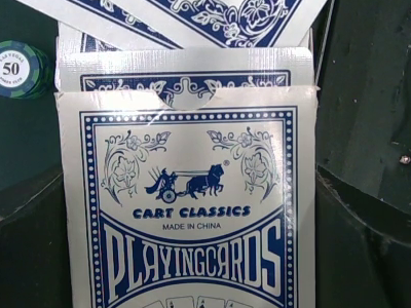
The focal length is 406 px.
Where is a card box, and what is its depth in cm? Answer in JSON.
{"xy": [186, 237], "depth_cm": 10.2}
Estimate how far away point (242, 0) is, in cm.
10.2
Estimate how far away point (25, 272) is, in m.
0.038
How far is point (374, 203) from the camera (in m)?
0.092
